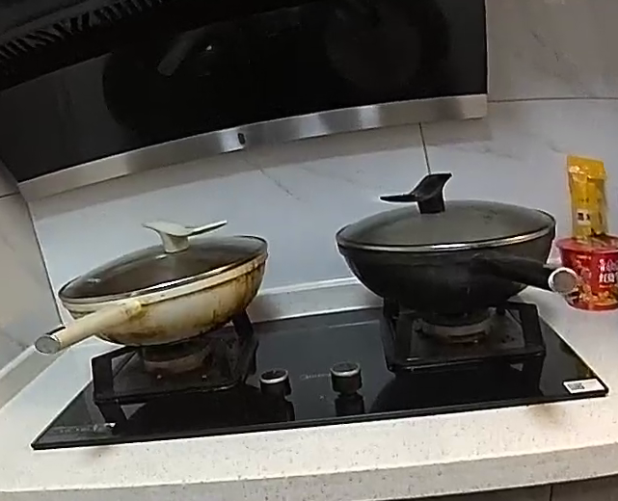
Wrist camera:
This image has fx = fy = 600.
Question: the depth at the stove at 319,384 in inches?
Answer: Maybe 31.3 in.

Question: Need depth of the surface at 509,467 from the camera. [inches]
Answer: Looks like 22.5 in.

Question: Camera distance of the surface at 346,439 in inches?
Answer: About 25.3 in from the camera.

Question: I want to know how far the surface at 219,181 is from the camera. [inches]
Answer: The depth is 44.5 in.

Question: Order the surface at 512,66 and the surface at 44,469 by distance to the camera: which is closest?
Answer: The surface at 44,469 is closer.

